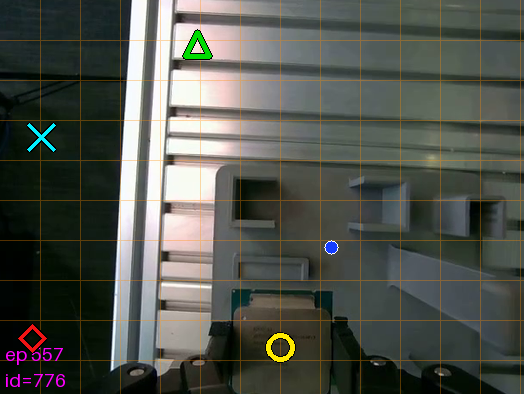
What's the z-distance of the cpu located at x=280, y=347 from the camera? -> 14.8 cm
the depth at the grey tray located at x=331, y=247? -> 27.6 cm
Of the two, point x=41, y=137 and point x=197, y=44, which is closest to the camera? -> point x=197, y=44
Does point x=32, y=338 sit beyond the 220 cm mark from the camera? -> no
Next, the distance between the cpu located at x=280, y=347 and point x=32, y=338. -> 129.5 cm
